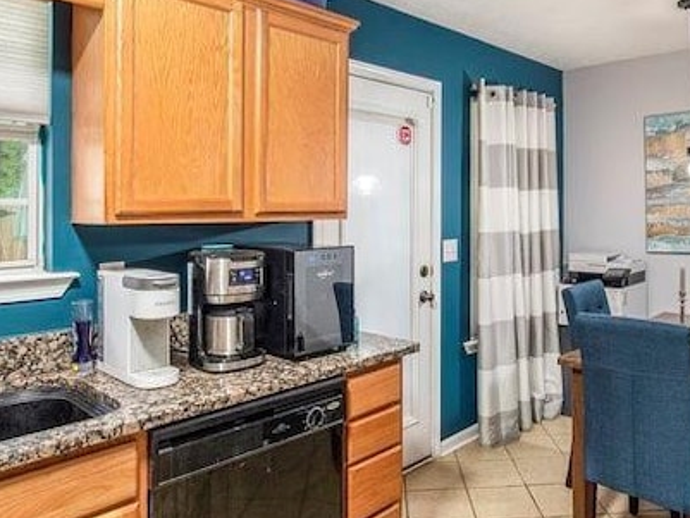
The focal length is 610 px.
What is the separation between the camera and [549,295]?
12.8ft

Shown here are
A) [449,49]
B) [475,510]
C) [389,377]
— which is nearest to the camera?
[389,377]

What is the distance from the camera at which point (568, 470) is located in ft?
10.2

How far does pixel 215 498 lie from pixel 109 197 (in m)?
0.94

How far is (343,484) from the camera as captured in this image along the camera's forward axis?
7.15 ft

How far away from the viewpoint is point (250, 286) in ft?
7.10

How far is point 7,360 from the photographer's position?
201cm

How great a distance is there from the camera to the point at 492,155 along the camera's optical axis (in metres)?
3.54

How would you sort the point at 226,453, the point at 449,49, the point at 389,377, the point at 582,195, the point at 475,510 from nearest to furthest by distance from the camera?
the point at 226,453, the point at 389,377, the point at 475,510, the point at 449,49, the point at 582,195

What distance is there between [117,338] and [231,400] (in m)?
0.44

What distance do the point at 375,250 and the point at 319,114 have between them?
96 centimetres

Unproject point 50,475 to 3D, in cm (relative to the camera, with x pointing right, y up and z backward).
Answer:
(-68, -51, -158)

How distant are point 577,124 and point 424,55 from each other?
65.2 inches

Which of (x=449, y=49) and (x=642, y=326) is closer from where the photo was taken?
(x=642, y=326)

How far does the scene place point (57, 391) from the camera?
78.1 inches

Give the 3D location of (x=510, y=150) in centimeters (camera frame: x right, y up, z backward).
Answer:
(102, 67, -362)

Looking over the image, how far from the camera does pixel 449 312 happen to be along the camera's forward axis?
355 cm

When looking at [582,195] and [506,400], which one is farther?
[582,195]

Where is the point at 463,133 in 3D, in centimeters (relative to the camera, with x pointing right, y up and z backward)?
(72, 76, -356)

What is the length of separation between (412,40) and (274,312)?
1.79 m

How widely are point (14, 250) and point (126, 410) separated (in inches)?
30.3

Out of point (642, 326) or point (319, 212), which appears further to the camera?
point (319, 212)

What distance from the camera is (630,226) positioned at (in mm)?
4036
